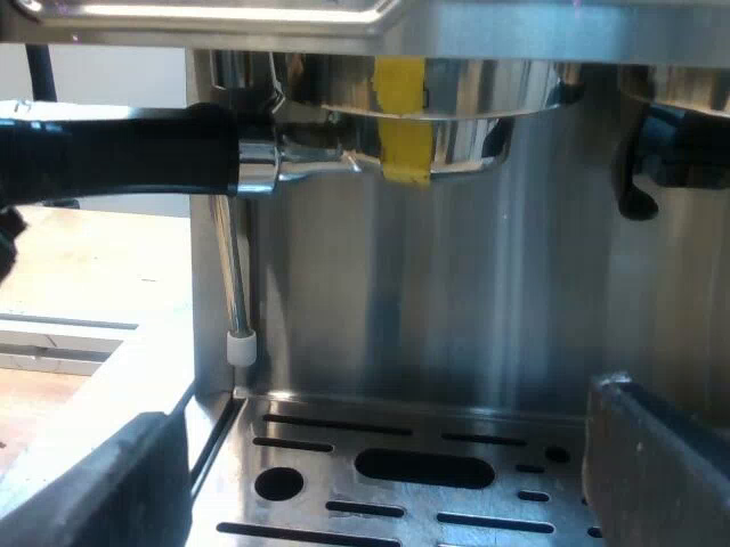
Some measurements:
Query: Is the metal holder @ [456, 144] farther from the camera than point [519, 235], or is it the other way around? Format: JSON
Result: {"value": "point [519, 235]"}
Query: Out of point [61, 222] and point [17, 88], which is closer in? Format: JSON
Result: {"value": "point [61, 222]"}
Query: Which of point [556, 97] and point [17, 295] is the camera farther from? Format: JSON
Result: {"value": "point [17, 295]"}
